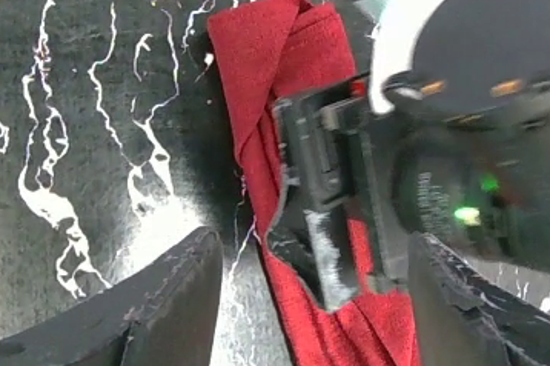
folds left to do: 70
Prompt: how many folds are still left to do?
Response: 70 folds

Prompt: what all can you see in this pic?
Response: a folded red cloth, a black robotic device with green lights, dark gripper fingers and a black surface with white veins.

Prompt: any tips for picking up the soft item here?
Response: pinch a raised fold gently and lift slowly so it doesn't slip or come unfolded.

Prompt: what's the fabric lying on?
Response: on the black surface with white veins

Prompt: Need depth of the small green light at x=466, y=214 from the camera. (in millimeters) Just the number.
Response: 221

